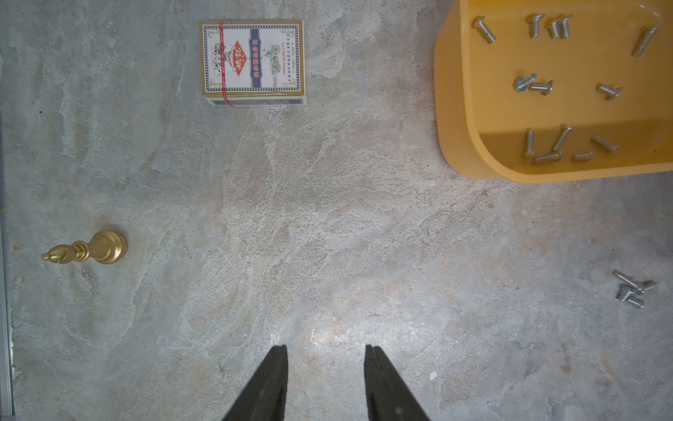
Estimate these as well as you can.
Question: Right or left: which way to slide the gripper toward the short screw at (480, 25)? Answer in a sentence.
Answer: The lateral correction needed for the short screw at (480, 25) is to the right.

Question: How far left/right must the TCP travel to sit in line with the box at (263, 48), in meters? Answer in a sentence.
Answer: The lateral shift required before the jaws line up with the box at (263, 48) is 0.054 m to the left.

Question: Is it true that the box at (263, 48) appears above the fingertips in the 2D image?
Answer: Yes.

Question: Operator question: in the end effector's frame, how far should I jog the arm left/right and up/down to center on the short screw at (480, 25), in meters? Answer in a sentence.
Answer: The sideways and vertical offset from the gripper's axis to the short screw at (480, 25) is 0.136 m to the right and 0.139 m up.

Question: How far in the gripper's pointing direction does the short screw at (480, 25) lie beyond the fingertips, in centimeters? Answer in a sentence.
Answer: Moving straight along its axis, the tool tip reaches the level of the short screw at (480, 25) after 19.9 cm.

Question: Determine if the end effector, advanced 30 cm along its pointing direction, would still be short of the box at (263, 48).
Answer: no

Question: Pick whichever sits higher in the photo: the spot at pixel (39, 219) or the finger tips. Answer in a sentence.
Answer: In the photo, the spot at pixel (39, 219) appears higher than the finger tips.

